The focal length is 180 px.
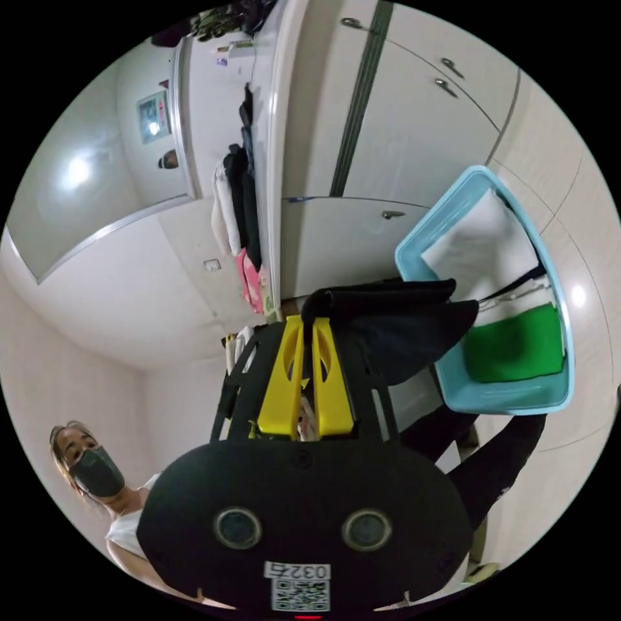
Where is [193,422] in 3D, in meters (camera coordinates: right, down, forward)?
(-1.464, 1.314, 1.757)

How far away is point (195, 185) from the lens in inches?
21.47

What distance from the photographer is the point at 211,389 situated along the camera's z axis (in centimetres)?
202.0

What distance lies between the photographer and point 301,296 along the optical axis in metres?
0.67

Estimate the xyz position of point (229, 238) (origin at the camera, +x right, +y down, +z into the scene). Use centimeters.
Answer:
(-26.8, -25.6, 53.3)

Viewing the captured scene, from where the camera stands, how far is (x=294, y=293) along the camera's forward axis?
62.0cm

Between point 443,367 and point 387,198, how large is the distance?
490mm

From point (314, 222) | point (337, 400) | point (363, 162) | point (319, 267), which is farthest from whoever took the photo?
point (319, 267)

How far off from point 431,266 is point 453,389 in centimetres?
38.2

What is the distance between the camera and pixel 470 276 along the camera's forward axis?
375mm

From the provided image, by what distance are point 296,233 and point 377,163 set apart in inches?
9.60

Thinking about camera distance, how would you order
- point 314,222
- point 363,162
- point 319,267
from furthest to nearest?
point 319,267 > point 314,222 > point 363,162

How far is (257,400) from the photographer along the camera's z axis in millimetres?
66

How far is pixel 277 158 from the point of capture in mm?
229

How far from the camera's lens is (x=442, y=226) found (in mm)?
380

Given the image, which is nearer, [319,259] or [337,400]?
[337,400]

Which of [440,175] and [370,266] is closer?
[440,175]

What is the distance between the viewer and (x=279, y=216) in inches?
13.17

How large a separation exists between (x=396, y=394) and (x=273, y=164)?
2.456ft

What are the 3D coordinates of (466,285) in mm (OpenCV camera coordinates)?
(439, -86, 395)

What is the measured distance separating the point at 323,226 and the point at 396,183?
0.22 m

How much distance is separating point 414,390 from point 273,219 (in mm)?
741

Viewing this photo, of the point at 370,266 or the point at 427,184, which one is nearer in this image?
the point at 427,184
